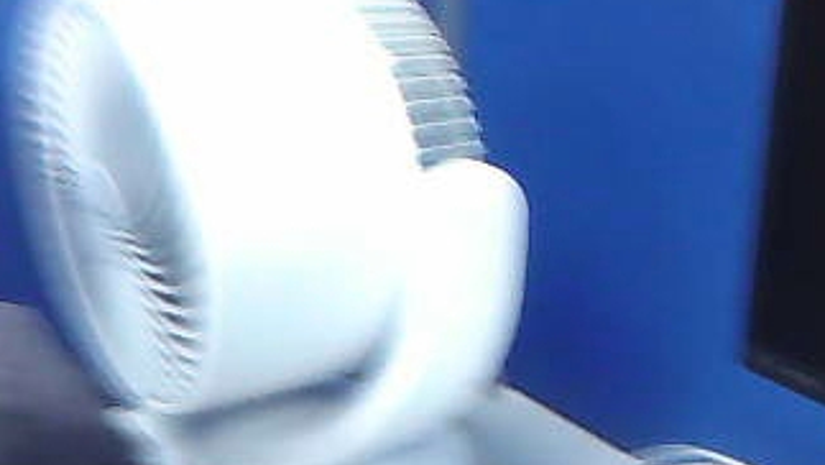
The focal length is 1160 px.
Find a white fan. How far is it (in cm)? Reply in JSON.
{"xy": [277, 226], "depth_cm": 47.0}
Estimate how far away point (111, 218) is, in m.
0.511
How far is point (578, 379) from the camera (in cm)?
74.9
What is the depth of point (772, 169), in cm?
40.7
